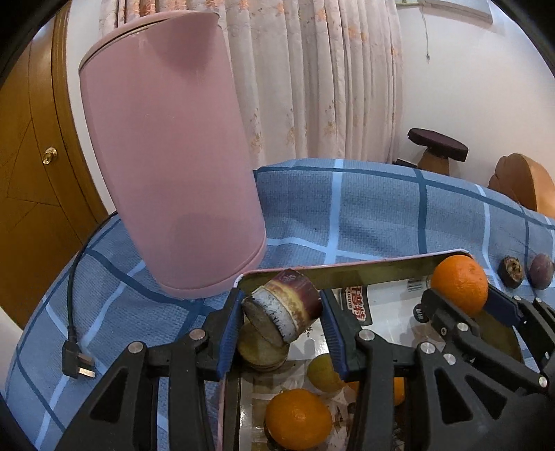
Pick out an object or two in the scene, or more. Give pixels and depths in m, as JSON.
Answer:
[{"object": "yellowish fruit", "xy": [323, 373], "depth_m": 0.106}, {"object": "blue checked tablecloth", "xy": [364, 215], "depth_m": 0.221}, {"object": "pink kettle", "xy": [173, 156], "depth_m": 0.112}, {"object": "metal tray", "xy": [347, 272], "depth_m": 0.149}]

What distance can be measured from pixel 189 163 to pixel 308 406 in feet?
0.511

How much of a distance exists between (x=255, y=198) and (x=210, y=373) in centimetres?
16.2

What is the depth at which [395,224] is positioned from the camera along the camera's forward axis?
0.211 meters

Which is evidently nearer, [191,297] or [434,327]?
[434,327]

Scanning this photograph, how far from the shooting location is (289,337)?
93 millimetres

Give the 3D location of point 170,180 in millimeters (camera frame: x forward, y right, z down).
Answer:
(120, -69, -37)

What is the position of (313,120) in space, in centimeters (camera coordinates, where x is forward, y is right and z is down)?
(107.6, 19.4, -67.8)

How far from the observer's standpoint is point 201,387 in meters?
0.053

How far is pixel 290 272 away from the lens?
0.112m

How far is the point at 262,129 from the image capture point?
932mm

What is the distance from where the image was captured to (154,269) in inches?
6.59

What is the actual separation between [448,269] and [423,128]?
2.467 metres

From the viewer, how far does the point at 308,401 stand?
87mm

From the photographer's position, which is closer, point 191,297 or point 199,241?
point 199,241

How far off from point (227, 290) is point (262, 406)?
0.108m

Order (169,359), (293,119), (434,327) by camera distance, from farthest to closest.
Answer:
(293,119)
(434,327)
(169,359)

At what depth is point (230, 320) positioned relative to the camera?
0.086 meters
